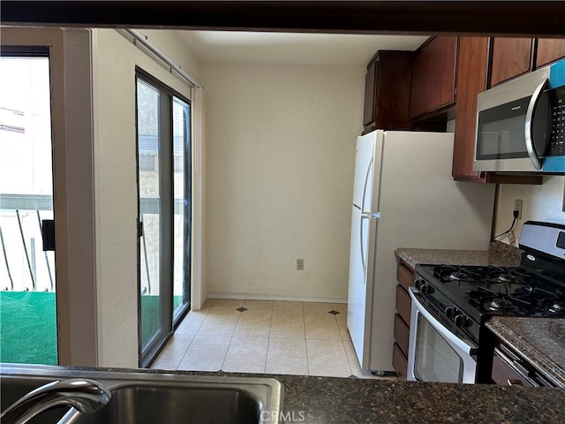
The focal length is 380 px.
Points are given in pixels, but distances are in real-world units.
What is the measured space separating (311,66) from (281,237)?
178 centimetres

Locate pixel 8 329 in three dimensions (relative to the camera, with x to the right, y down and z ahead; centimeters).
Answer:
(-212, 90, 293)

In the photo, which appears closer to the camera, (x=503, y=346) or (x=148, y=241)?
(x=503, y=346)

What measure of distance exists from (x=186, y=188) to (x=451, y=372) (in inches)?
109

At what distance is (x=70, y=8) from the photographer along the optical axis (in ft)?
2.49

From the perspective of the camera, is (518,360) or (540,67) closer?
(518,360)

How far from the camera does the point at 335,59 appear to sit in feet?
11.9

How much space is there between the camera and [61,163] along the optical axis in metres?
1.79

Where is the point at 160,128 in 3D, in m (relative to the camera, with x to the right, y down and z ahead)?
(-0.91, -0.62, 2.82)

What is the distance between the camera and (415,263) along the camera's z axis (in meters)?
2.20

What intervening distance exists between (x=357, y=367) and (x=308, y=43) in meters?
2.60

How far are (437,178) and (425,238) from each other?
0.41 metres

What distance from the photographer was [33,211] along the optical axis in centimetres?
278

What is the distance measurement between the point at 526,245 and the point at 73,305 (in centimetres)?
233

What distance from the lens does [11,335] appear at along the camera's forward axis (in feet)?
9.37

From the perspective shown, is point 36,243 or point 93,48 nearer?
point 93,48

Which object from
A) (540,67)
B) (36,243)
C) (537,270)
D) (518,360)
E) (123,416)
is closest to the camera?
(123,416)

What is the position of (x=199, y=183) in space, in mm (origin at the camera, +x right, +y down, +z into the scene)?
(-806, -277, 3672)

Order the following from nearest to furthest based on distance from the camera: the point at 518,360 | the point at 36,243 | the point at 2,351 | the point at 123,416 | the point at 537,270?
the point at 123,416 → the point at 518,360 → the point at 537,270 → the point at 2,351 → the point at 36,243

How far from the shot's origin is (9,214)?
2.91m

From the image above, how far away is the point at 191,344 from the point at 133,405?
7.68 ft

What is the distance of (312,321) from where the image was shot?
359 cm

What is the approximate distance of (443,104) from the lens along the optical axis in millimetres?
2576
